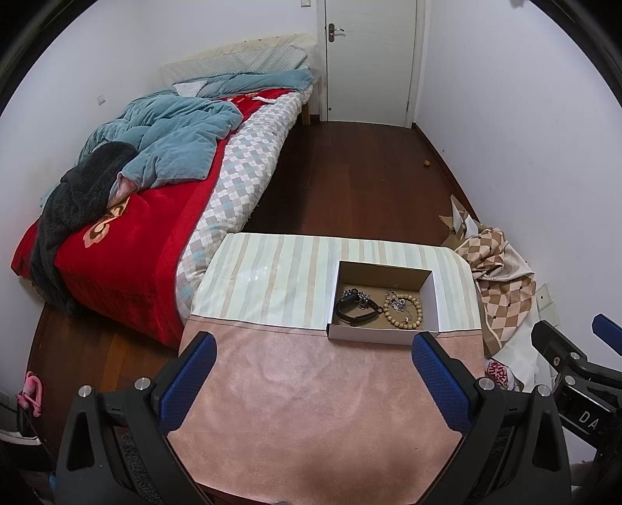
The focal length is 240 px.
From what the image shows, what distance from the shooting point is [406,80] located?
159.9 centimetres

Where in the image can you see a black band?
(352, 313)

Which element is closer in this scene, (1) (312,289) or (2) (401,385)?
(2) (401,385)

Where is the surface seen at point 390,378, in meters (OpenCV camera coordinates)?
(0.130, 0.192, 0.351)

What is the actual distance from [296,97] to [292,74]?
1.271 ft

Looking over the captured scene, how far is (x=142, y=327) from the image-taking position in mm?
557

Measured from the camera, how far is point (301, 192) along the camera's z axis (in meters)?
1.353

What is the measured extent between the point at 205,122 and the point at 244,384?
0.853 metres

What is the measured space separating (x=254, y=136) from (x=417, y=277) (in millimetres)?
801

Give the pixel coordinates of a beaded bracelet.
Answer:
[402, 309]

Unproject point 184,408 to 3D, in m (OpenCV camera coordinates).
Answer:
(-0.050, 0.057, 0.071)

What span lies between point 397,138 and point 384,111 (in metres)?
0.370

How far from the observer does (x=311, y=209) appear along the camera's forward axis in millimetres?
1267

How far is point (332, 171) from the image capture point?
1.491m

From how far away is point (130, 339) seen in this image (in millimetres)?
813

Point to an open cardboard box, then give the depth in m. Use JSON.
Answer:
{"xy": [383, 338], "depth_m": 0.366}

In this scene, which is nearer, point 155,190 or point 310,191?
point 155,190

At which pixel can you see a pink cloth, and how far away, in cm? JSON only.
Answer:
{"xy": [311, 404], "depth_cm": 33.2}

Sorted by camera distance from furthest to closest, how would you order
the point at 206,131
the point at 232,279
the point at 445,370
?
the point at 206,131
the point at 232,279
the point at 445,370

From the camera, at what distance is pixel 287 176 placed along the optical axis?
145.9 centimetres

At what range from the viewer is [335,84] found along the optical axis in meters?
1.747
